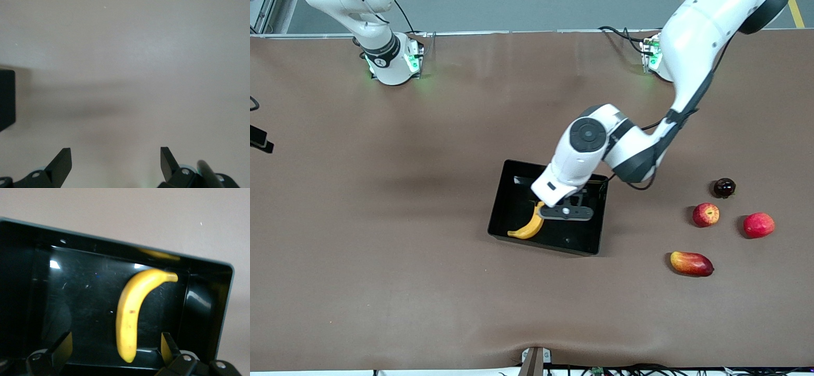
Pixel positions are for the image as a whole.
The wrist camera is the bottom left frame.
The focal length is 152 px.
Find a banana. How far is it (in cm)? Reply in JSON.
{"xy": [135, 309], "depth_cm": 26.5}
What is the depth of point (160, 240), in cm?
30.3
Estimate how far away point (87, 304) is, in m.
0.290
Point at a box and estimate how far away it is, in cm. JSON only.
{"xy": [222, 302], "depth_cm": 22.7}
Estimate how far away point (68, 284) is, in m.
0.283
